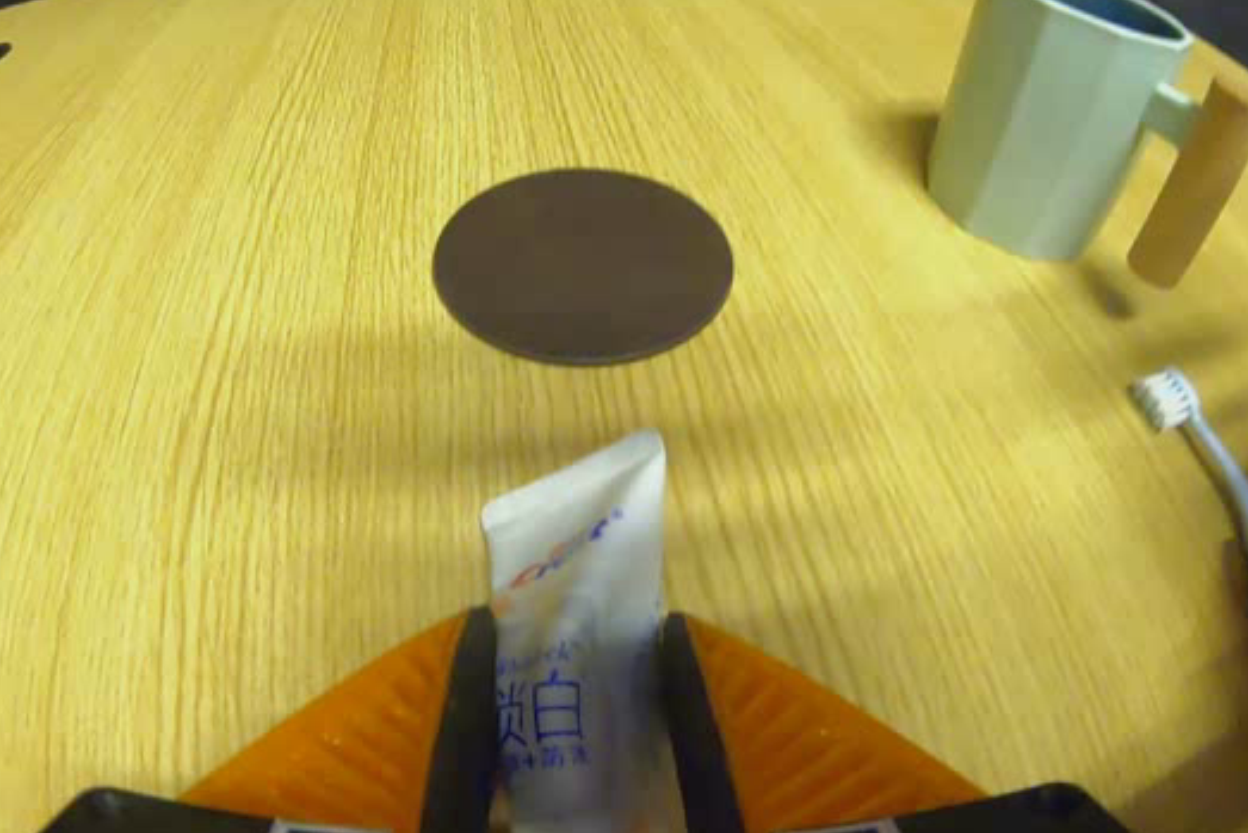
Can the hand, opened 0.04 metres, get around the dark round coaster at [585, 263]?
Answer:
no
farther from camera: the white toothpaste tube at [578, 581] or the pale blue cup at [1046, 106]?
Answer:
pale blue cup
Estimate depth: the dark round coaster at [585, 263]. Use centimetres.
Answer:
23.7
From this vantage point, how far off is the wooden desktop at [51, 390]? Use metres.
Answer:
0.199
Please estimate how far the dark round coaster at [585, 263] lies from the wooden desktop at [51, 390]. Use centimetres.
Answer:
17.8
